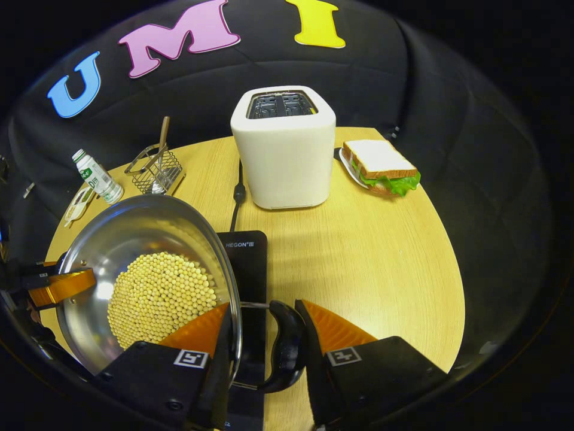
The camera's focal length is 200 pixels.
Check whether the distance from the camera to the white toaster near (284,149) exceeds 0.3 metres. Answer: No
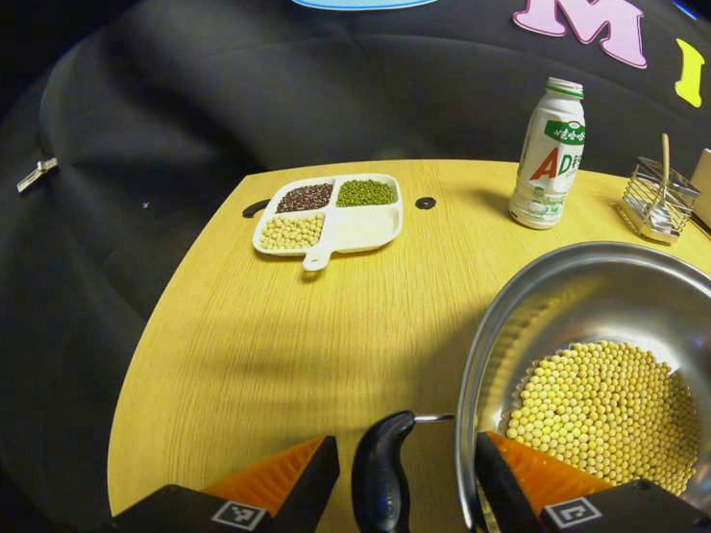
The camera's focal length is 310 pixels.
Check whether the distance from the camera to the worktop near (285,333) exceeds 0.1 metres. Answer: Yes
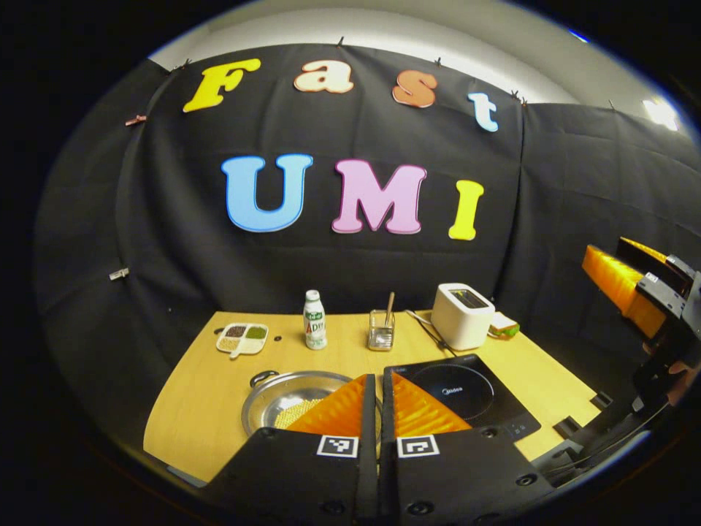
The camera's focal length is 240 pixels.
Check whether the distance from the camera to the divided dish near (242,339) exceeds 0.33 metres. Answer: Yes
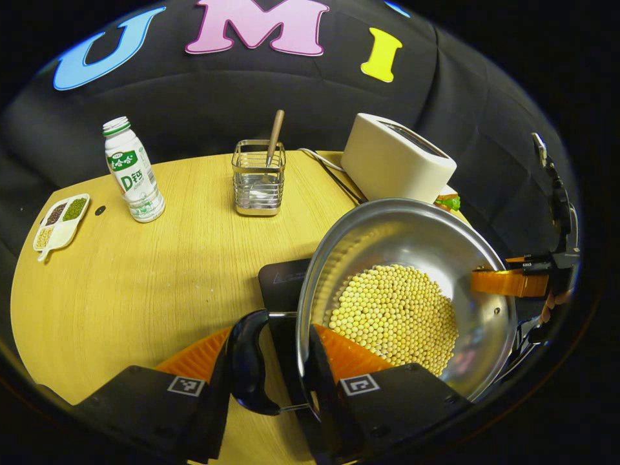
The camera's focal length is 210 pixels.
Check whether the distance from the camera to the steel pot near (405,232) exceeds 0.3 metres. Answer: No
